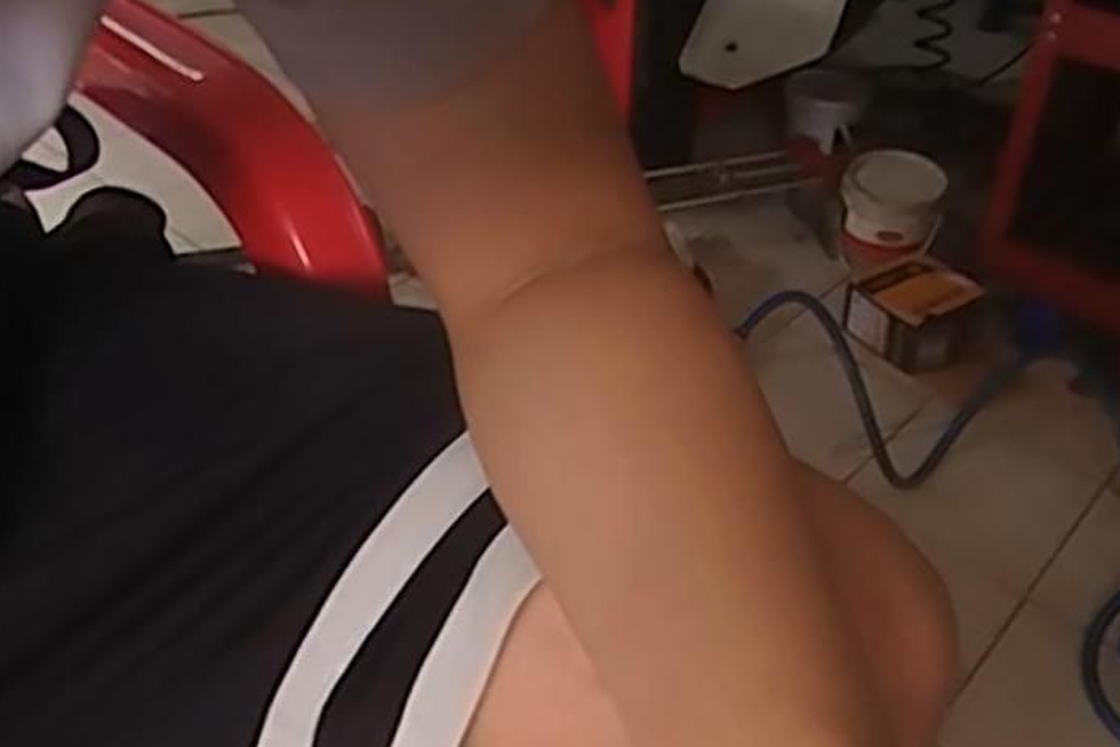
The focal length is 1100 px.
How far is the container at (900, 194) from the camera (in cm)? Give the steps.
Edges: (839, 187), (947, 187)
Real size ≈ 13.3 cm
Apparent size = 947 - 839 = 108 px
Distance = focal length * real size / apparent size = 1100 * 13.3 / 108 = 135.5 cm
